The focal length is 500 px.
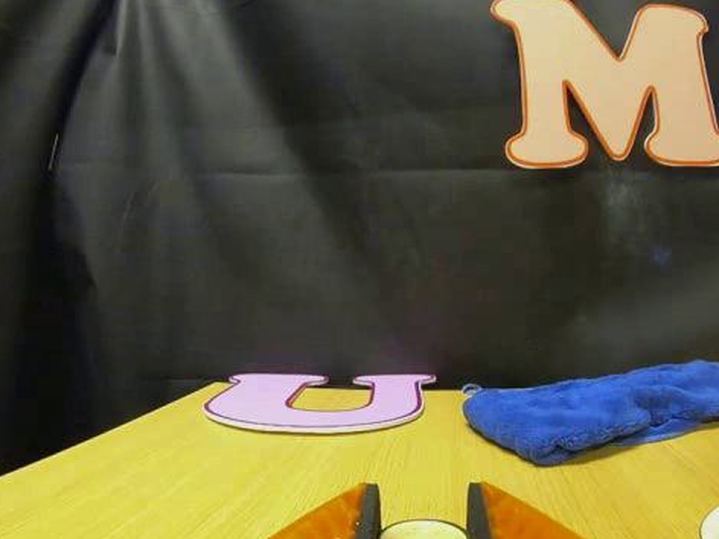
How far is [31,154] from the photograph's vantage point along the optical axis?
2.693ft

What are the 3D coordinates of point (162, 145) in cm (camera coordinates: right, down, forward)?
(-40.3, -27.8, 89.8)

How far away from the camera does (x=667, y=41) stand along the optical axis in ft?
2.321

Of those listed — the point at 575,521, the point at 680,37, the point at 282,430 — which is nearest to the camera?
the point at 575,521

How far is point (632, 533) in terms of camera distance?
24.0 cm

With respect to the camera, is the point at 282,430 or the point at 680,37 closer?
the point at 282,430

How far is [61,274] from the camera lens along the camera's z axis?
0.885 m

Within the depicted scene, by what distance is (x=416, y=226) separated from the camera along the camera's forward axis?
0.807 m

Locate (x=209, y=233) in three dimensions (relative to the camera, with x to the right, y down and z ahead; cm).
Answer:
(-27.9, -7.4, 87.0)

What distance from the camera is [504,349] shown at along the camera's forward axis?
0.775 meters

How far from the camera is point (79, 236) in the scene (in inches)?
34.91

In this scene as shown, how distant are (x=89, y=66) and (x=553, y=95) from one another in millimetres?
994

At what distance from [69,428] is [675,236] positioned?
4.206ft

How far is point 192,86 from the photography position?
2.935ft

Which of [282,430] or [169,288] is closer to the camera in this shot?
[282,430]

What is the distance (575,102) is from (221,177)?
0.658 meters

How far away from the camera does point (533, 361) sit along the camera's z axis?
2.509ft

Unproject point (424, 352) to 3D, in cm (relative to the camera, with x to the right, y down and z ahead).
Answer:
(10.7, 15.9, 80.2)

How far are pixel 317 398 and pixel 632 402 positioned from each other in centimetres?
42.9

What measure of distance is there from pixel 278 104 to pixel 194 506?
772mm

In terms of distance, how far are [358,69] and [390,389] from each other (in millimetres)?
637

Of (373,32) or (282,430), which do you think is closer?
(282,430)

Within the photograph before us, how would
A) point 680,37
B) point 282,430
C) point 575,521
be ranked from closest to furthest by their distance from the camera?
point 575,521 < point 282,430 < point 680,37
